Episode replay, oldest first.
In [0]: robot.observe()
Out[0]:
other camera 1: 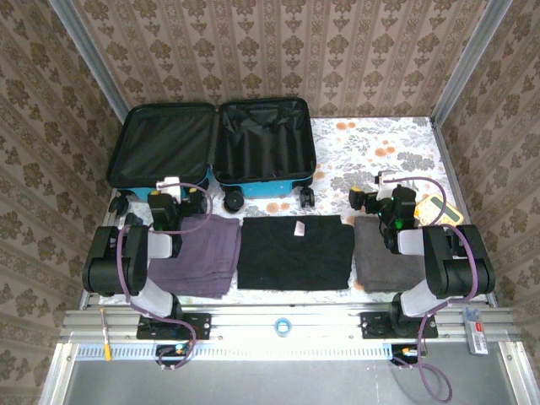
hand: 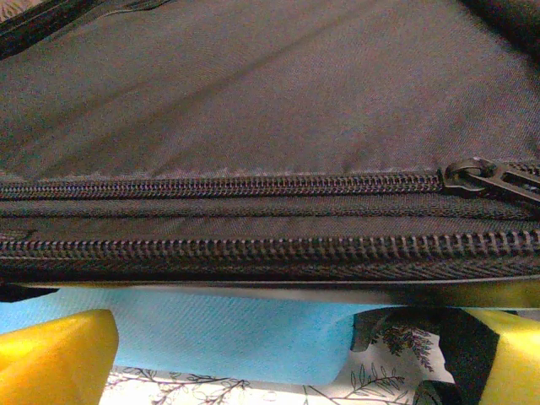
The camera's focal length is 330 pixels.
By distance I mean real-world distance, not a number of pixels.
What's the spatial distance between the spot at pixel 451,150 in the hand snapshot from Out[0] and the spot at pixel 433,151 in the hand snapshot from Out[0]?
Approx. 0.6 cm
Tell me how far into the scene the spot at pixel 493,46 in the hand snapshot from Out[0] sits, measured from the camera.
Approx. 14.3 cm
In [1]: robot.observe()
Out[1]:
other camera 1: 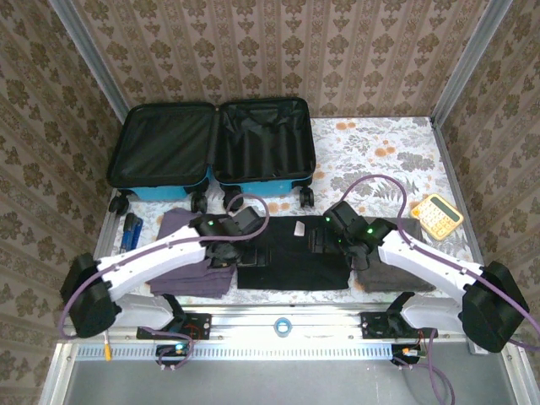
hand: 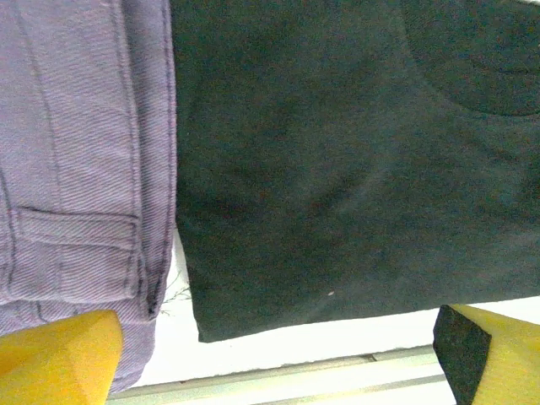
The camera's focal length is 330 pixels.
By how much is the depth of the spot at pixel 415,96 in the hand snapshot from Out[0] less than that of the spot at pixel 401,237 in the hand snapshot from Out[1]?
6.2 cm
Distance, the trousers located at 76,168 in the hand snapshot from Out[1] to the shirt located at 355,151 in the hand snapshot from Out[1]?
Approx. 12.6 cm
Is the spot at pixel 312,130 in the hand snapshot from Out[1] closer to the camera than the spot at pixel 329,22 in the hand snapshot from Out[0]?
Yep
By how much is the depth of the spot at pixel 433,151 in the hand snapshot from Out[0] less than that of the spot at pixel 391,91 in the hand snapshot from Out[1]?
6.0 cm
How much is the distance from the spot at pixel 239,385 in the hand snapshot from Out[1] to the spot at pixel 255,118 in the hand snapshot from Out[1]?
Approx. 16.2 cm
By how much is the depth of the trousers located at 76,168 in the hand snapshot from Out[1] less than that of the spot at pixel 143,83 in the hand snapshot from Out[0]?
4.2 cm
